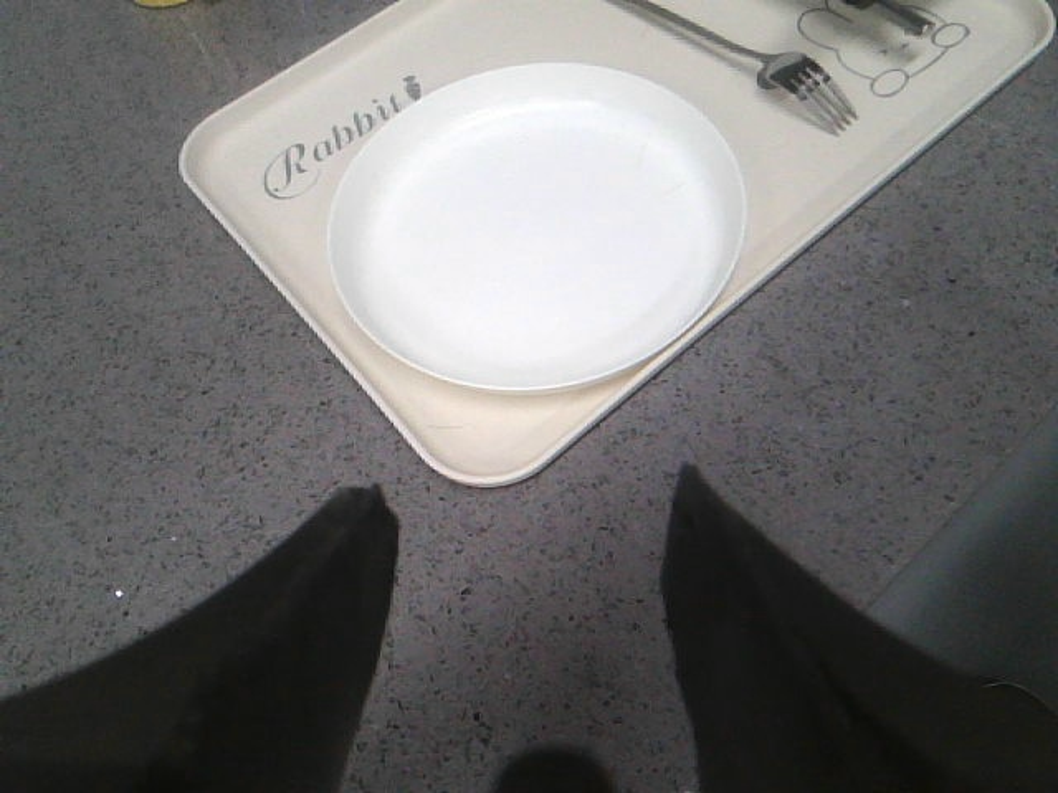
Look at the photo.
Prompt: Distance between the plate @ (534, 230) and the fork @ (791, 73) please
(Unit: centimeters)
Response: 15.2 cm

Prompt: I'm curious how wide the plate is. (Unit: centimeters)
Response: 18.3 cm

